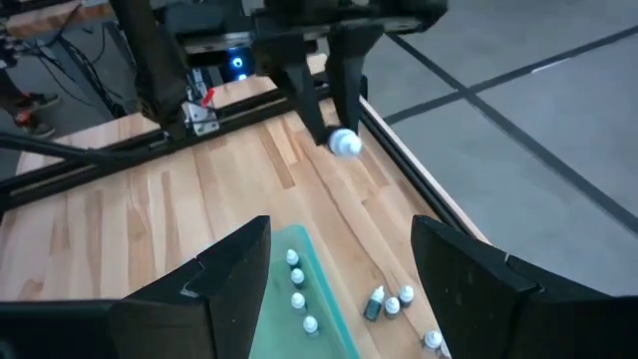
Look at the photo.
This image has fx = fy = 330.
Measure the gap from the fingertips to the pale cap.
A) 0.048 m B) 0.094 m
B) 0.094 m
